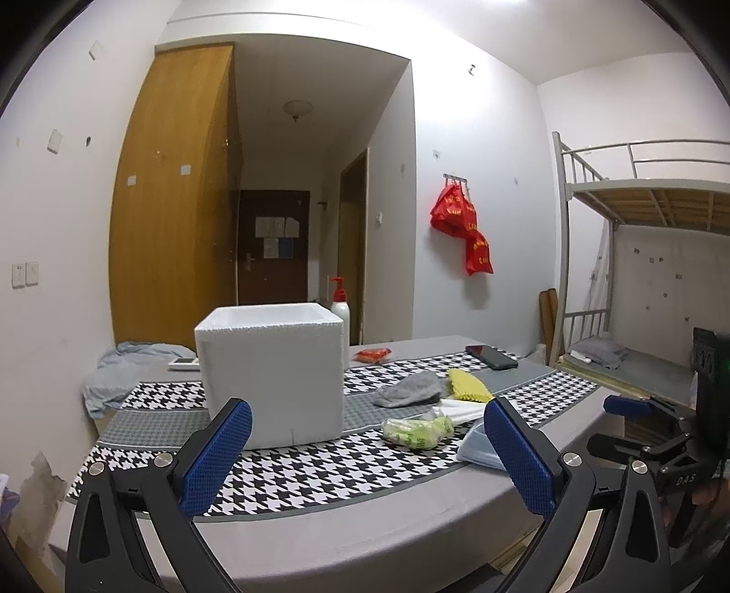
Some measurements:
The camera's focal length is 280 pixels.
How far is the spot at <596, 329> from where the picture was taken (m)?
About 1.694 m from the camera.
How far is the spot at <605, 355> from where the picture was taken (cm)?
I'd say 124.8 cm.
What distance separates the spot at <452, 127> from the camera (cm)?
The camera is 158.5 cm from the spot at <452, 127>.
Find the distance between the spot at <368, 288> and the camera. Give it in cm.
237.5 cm.
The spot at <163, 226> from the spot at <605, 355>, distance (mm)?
approx 2675 mm
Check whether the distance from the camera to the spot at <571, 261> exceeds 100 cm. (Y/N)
Y
